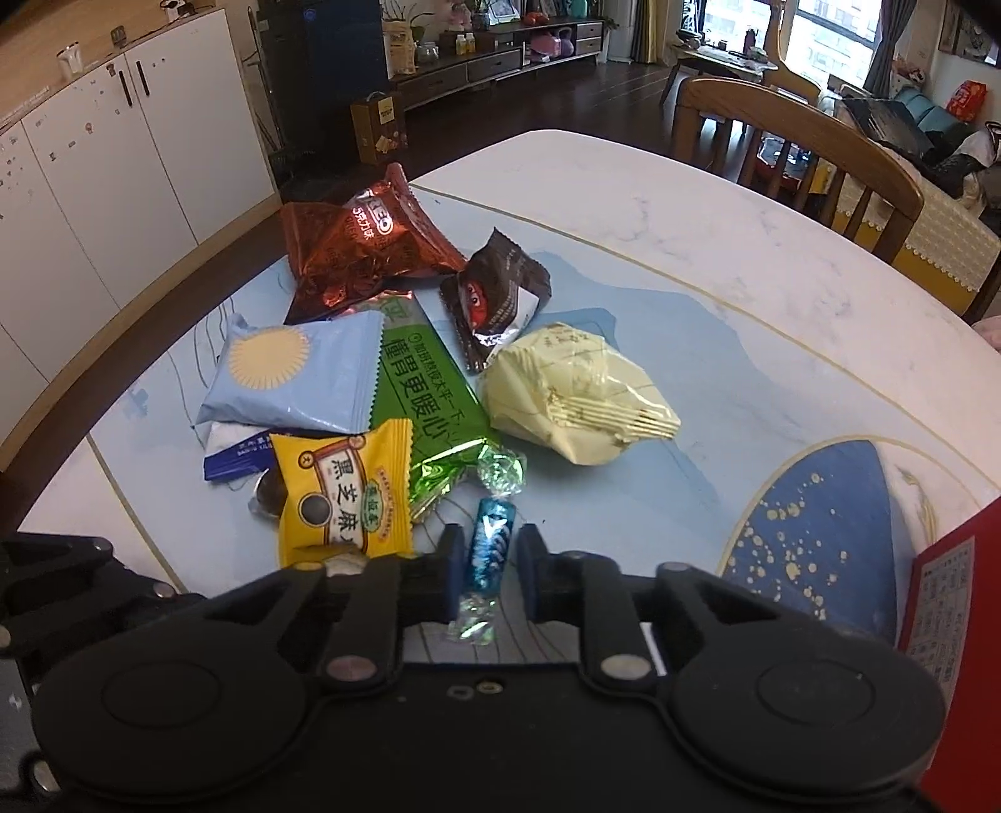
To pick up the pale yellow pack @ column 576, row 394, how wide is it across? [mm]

Probably around 41mm.

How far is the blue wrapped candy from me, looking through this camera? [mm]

Roughly 135mm.

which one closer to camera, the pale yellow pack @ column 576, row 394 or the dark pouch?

Pretty sure it's the pale yellow pack.

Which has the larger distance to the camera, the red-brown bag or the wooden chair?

The wooden chair, by depth.

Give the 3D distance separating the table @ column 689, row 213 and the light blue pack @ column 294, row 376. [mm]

Roughly 292mm.

